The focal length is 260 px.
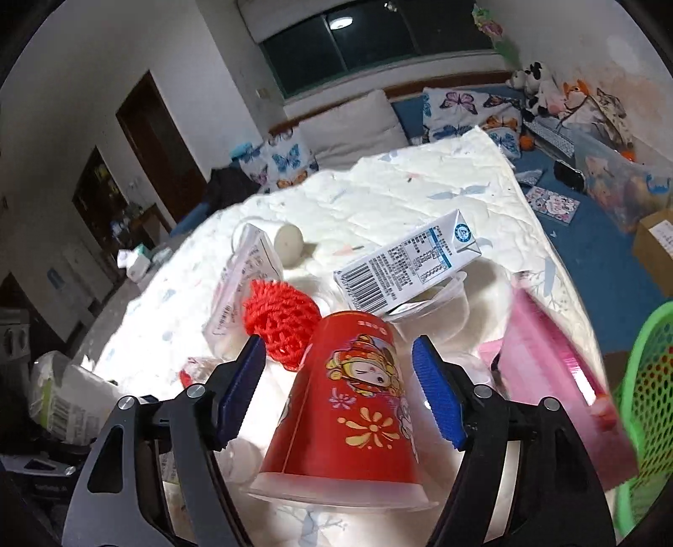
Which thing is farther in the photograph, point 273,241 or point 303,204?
point 303,204

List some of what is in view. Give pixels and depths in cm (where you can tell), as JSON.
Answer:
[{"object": "quilt", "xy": [379, 202], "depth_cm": 38.6}, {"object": "mesh ball", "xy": [282, 316]}, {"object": "basket", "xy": [648, 400]}, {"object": "red cup", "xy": [349, 404], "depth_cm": 8.9}, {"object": "carton", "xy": [408, 265], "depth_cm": 17.5}]

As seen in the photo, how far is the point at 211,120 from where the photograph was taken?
67.26 inches

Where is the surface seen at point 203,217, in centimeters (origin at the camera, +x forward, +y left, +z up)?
(170.8, 100.1, 40.0)

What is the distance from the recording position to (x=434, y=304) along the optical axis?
0.165 m

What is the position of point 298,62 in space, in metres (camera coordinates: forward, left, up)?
(1.853, 0.382, 1.980)

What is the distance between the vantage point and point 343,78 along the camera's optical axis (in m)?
1.830

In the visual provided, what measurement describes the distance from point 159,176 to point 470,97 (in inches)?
117.08

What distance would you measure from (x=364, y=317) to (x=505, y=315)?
11.8 cm

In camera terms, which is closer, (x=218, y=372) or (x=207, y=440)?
(x=207, y=440)

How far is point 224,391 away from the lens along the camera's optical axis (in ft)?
0.241

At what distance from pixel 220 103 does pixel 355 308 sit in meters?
2.200

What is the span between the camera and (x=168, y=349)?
0.307 meters

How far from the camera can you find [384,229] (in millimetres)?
323

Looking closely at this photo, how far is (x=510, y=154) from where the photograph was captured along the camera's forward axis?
0.984 meters

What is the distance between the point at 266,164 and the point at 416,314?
1.755m

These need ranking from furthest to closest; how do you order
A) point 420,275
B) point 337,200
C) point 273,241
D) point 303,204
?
point 303,204 → point 337,200 → point 273,241 → point 420,275

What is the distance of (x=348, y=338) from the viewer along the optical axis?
0.420 ft
